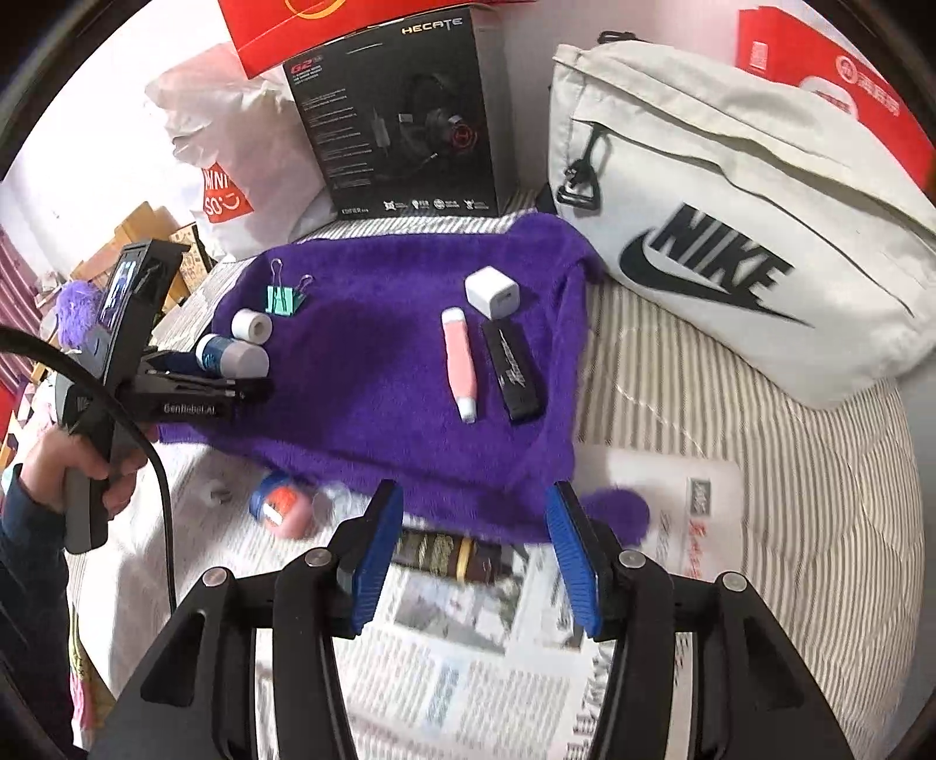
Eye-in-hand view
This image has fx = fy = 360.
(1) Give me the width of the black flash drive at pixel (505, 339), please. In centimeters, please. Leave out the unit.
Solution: 2.4
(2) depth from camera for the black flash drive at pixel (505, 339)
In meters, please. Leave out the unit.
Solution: 0.233
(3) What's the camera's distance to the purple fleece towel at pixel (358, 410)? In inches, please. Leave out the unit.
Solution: 9.2
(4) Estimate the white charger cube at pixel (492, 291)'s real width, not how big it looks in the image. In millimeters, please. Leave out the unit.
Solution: 42
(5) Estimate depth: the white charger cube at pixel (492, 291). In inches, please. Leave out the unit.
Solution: 9.5
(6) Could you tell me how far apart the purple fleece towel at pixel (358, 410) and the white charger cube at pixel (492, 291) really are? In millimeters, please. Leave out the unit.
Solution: 121
